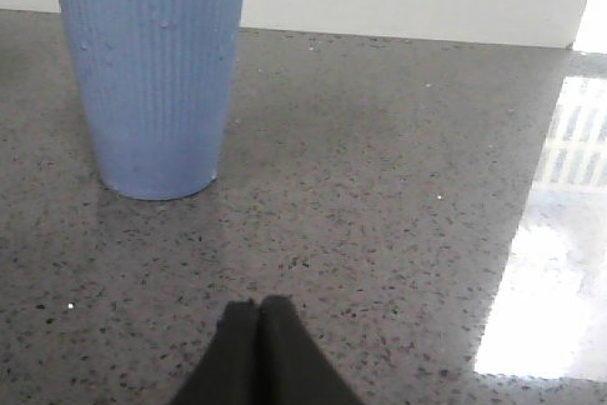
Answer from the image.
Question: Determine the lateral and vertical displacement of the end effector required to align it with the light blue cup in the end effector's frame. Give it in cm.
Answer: left 4.1cm, up 3.0cm

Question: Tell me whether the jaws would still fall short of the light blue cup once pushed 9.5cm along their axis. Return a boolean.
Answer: true

